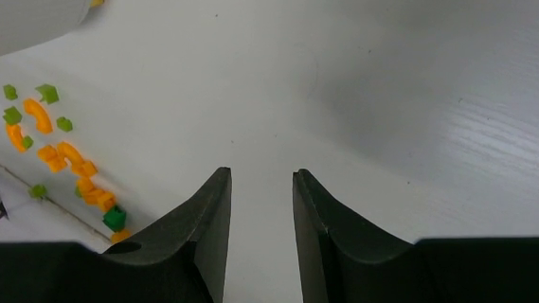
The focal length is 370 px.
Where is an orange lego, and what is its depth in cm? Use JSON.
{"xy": [32, 108], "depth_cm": 41.1}
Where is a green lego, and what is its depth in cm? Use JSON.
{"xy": [47, 91], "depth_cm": 37.7}
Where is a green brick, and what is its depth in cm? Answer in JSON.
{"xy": [11, 116], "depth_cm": 44.5}
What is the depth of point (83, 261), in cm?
3.4
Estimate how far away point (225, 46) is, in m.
0.25
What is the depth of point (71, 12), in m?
0.26
